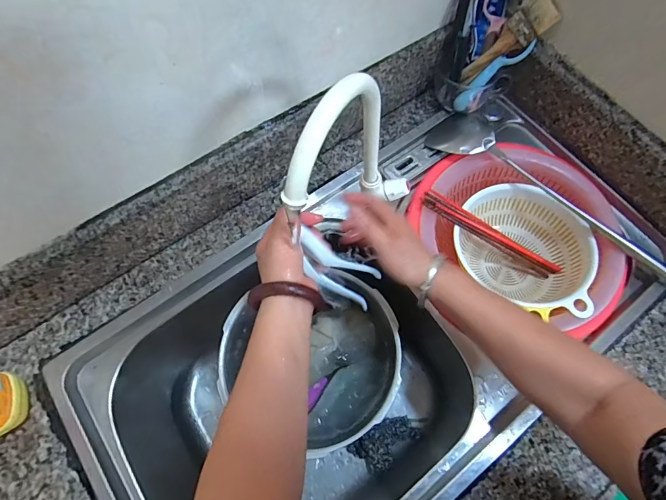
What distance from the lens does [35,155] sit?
1.317ft

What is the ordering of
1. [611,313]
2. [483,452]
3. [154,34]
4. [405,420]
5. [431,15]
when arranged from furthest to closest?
[405,420]
[431,15]
[611,313]
[483,452]
[154,34]

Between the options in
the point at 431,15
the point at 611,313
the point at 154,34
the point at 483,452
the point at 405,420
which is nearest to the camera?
the point at 154,34

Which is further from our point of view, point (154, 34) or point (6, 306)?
point (6, 306)

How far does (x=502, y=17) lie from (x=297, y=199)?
0.502m

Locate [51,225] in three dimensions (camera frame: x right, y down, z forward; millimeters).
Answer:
(-317, -28, 474)

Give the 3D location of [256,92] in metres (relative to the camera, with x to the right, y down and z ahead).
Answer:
(-0.092, -0.194, 0.490)

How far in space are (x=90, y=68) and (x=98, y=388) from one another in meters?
0.387

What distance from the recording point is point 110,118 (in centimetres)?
41.4

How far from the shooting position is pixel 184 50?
399 millimetres

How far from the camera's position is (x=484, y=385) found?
0.493m

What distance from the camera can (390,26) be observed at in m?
0.538

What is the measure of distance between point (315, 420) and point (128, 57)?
555 millimetres

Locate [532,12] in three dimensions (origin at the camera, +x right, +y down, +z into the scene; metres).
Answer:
(0.288, -0.340, 0.535)

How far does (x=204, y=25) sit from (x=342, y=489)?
0.678m

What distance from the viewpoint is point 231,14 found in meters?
0.397

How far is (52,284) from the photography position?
51.6 centimetres

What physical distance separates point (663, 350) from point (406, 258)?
0.399m

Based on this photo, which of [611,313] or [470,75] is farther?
[470,75]

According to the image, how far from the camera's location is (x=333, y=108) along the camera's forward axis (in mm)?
316

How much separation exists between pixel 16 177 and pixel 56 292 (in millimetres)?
182

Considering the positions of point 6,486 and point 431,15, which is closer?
point 6,486

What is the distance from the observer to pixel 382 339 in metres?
0.676
